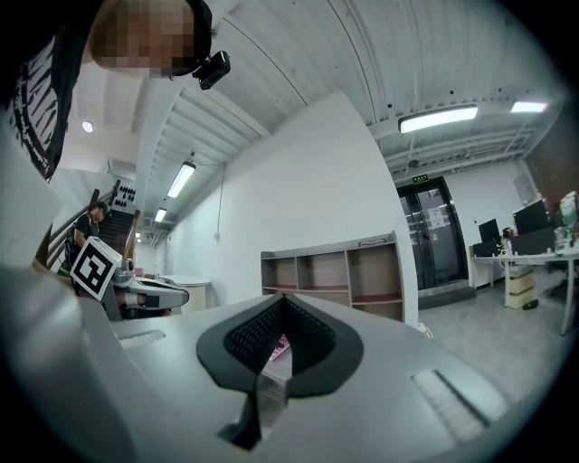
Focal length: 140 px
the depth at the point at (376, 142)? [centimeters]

168.6 cm

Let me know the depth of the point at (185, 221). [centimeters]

296.3 cm

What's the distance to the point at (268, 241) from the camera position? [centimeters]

116.1 cm

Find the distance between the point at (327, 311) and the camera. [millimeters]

78 mm

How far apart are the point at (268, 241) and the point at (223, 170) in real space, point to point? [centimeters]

168.6 cm

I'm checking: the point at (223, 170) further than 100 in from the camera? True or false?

false

